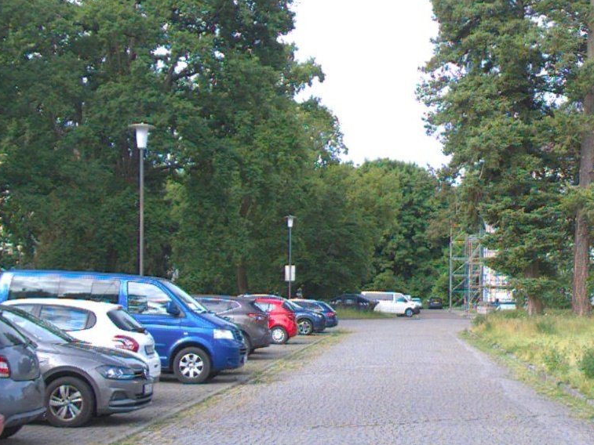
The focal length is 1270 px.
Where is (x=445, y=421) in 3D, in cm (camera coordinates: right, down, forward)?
(188, 241, 1596)

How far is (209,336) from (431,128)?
4738 centimetres

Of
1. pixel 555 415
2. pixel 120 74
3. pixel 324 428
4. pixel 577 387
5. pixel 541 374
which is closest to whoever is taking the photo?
pixel 324 428

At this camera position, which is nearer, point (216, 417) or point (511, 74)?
point (216, 417)

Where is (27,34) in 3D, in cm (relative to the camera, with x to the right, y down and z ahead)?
(-1469, -982, 7286)

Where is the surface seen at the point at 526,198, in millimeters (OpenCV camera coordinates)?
(11750, -1219, 64244)

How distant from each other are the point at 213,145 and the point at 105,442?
58.5m

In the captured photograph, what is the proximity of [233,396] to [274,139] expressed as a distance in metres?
52.7

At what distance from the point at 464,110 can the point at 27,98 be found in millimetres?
21258

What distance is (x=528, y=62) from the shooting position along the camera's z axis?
6337 cm

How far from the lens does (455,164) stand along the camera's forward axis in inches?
2607

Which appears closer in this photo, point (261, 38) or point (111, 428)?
point (111, 428)

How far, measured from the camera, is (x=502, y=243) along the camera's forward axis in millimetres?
64878

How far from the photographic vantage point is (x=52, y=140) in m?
76.0

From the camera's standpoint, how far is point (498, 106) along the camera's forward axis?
64.2 metres

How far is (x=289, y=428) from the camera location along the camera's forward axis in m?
15.3

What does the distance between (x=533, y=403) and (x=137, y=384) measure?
6.14 metres

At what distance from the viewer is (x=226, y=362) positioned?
24.1m

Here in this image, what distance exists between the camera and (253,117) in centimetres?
7979

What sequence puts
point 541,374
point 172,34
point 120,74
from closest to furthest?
point 541,374
point 172,34
point 120,74

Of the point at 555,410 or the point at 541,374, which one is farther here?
the point at 541,374

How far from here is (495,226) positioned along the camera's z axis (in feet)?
214

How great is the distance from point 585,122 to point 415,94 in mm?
11366
